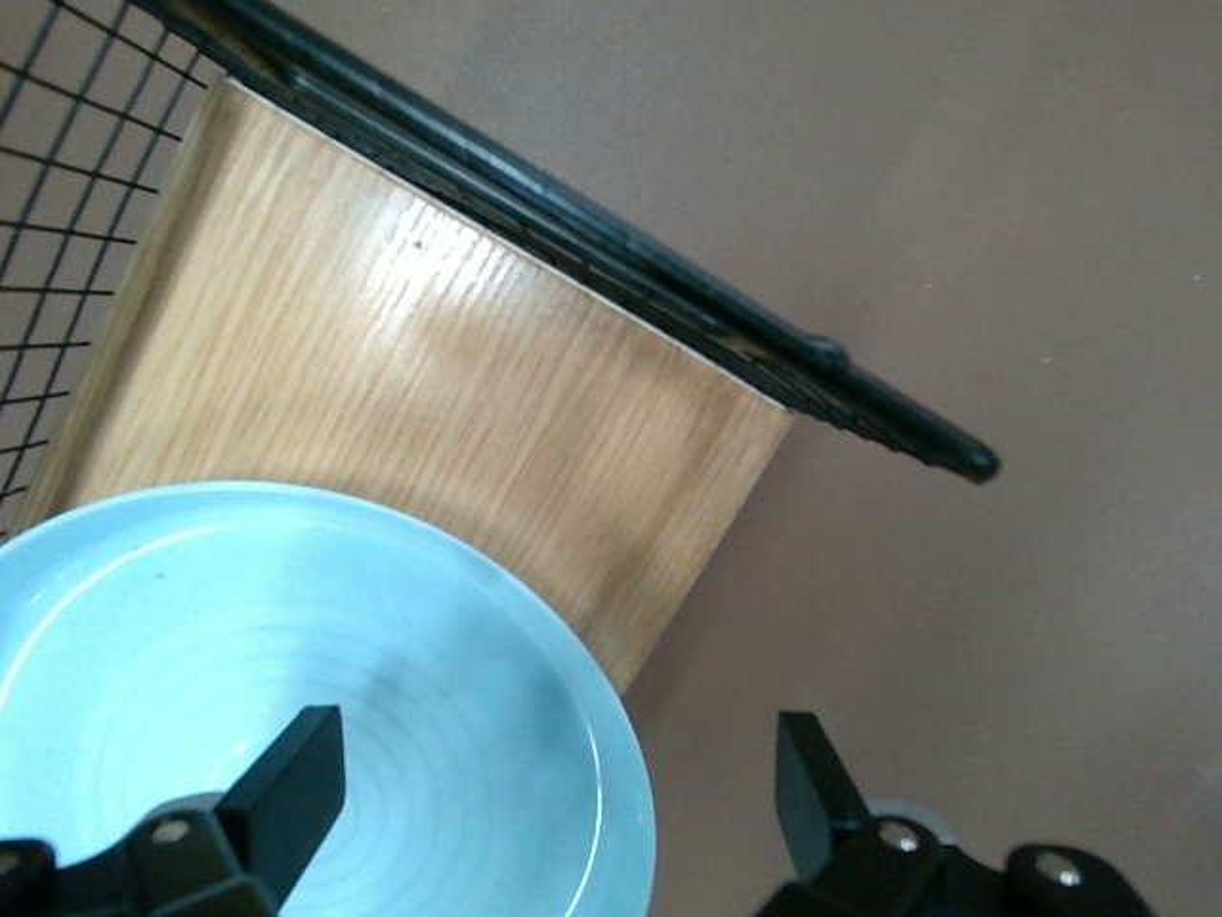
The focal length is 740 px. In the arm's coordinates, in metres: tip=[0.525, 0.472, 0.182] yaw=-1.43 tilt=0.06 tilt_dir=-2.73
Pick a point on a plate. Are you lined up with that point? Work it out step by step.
Plate: at (176, 619)
Where the gripper would land: (569, 695)
Error right in the picture ≈ -0.093 m
Error up in the picture ≈ 0.021 m
Picture right, in the arm's axes = (cos(yaw), sin(yaw)) = (cos(-1.43), sin(-1.43)) = (0.140, -0.990)
Picture up, in the arm's axes = (-sin(yaw), cos(yaw)) = (0.990, 0.140)
Move = error right × picture right + error up × picture up = -0.093 × (0.140, -0.990) + 0.021 × (0.990, 0.140) = (0.008, 0.095) m
Target = tip + move = (0.525, 0.472) + (0.008, 0.095) = (0.533, 0.567) m
Length of the move = √(0.008² + 0.095²) = 0.095 m
Lined up (within 0.02 m)? 0.095 ≥ 0.02, so no
